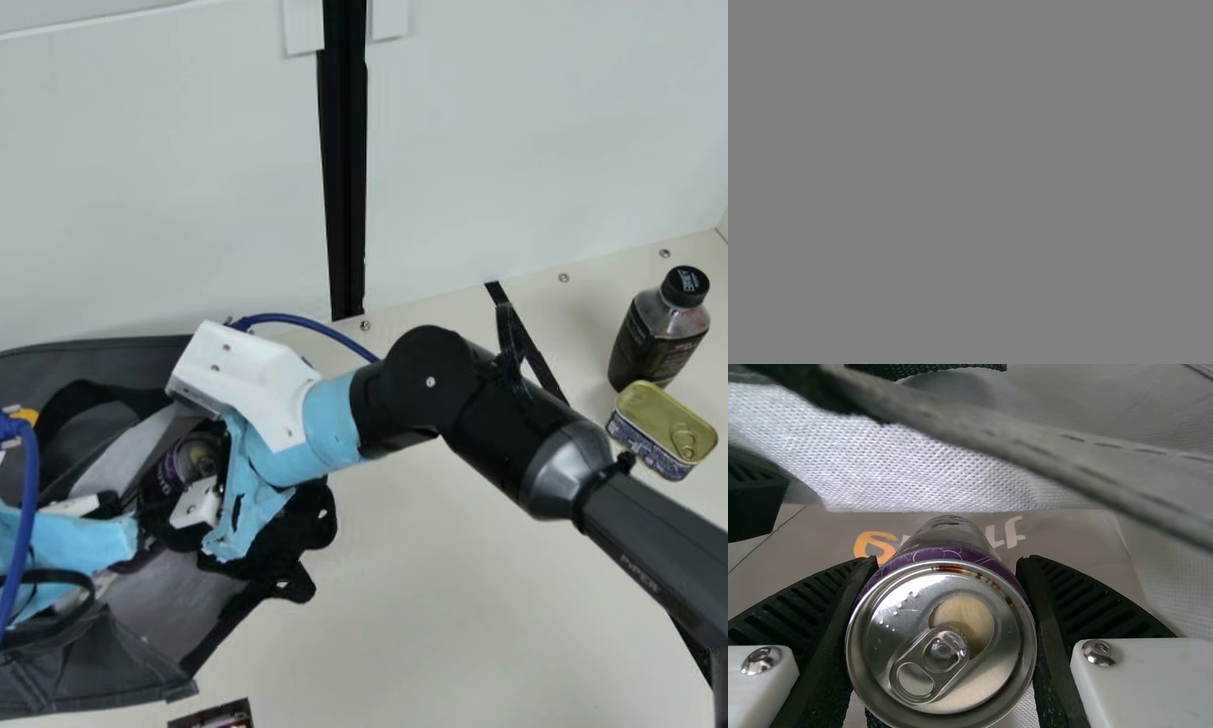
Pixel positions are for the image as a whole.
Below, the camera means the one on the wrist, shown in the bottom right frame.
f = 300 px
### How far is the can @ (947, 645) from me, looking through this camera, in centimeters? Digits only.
8.2

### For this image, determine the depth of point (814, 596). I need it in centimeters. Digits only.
8.8

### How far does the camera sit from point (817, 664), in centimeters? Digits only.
6.9

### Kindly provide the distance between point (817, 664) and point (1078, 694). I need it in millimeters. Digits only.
59

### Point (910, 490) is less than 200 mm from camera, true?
Yes

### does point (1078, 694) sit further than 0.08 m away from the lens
No

